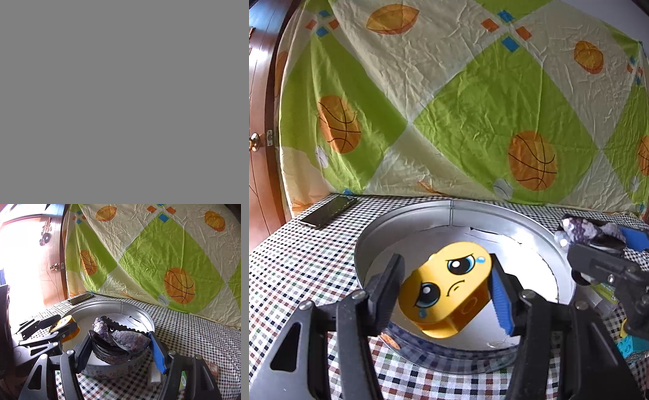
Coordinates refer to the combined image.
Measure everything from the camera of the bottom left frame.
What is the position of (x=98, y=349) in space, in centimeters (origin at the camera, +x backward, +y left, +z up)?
(-8.8, 2.2, -4.7)

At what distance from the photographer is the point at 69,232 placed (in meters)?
0.492

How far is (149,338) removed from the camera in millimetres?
94

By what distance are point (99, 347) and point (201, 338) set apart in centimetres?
36.0

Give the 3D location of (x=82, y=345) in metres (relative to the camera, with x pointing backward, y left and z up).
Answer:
(-0.078, 0.035, -0.039)

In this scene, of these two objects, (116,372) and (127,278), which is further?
(127,278)

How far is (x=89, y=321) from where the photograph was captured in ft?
1.102

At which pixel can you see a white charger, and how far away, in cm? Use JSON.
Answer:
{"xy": [154, 377], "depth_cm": 13.0}

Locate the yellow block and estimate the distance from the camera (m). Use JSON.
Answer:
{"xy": [66, 320], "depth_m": 0.153}

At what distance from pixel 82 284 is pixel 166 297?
540mm

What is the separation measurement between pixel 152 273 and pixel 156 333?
10.10 inches

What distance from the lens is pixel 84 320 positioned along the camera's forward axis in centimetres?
34.2

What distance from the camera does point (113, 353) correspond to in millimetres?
84

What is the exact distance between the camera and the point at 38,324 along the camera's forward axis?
134mm

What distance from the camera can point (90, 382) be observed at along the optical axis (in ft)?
0.467

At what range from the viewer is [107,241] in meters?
0.435

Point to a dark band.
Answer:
(106,342)

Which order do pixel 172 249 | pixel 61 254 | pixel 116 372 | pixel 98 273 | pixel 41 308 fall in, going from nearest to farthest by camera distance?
pixel 116 372
pixel 172 249
pixel 98 273
pixel 61 254
pixel 41 308

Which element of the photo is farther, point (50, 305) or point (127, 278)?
point (50, 305)

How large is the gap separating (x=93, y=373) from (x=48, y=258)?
1043mm
